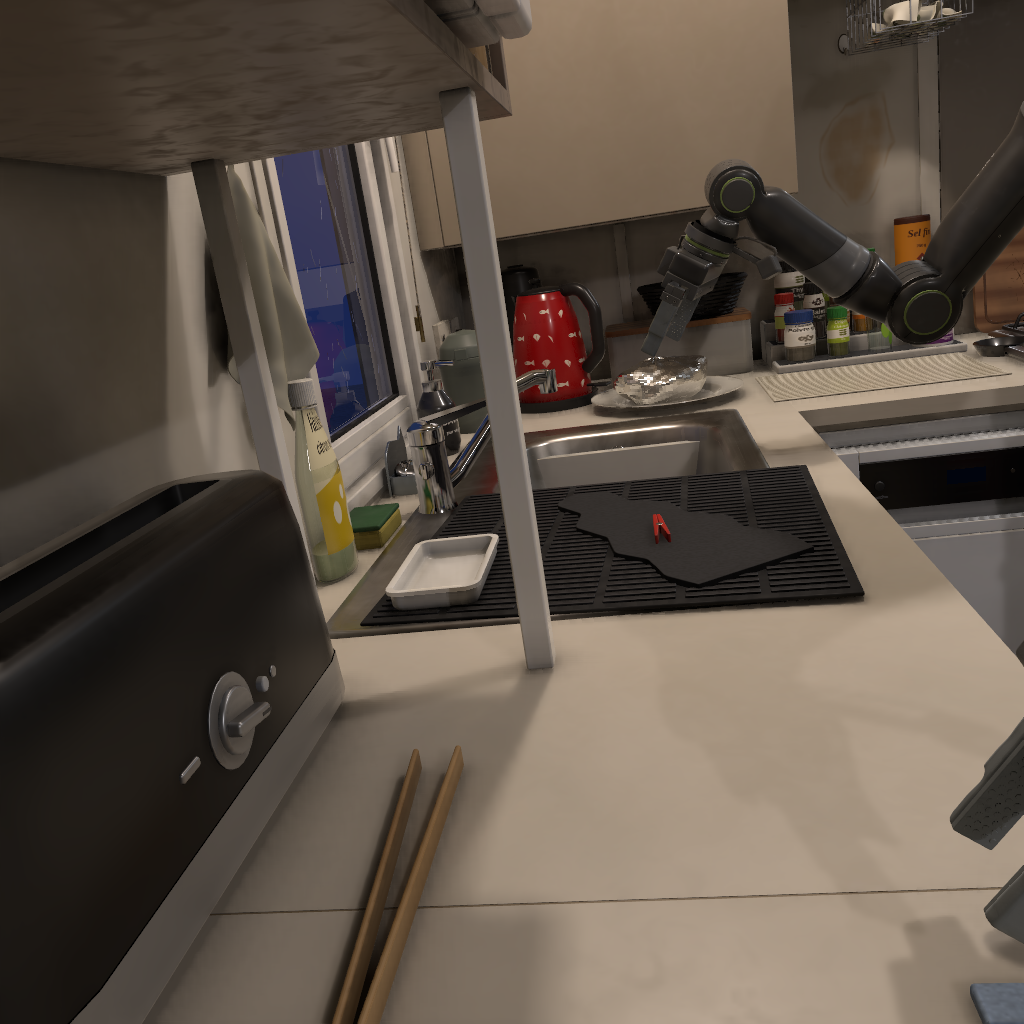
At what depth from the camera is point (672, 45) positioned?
161.8 cm

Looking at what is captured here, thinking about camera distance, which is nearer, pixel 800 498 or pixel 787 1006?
pixel 787 1006

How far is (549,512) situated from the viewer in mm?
1124

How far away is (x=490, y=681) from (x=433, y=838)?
21.1 centimetres

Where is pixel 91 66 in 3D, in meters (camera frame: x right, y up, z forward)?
(-0.194, 0.205, 0.425)

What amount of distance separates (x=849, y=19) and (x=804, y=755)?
1825 millimetres

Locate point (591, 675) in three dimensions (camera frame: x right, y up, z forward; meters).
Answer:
(0.061, -0.126, 0.712)

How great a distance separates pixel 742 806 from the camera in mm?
527

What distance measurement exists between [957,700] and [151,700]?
49.2 cm

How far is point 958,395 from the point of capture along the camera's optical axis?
1.477 metres

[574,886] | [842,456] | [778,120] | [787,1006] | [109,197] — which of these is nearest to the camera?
[787,1006]

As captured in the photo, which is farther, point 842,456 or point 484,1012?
point 842,456

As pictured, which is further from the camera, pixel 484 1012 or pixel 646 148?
pixel 646 148

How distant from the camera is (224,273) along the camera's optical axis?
0.796 metres

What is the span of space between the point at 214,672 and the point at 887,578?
22.58 inches

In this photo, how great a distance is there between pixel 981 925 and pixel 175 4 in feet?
1.695

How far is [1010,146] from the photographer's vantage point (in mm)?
1108

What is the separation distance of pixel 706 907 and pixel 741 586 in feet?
1.295

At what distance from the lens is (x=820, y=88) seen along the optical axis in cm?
192.8

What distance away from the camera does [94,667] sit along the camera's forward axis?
0.425m

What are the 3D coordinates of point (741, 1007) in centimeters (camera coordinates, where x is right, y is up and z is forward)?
(9.8, -21.1, 39.4)

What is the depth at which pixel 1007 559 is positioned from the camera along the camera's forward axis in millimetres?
1521

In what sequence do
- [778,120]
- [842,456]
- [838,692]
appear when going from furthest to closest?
[778,120]
[842,456]
[838,692]
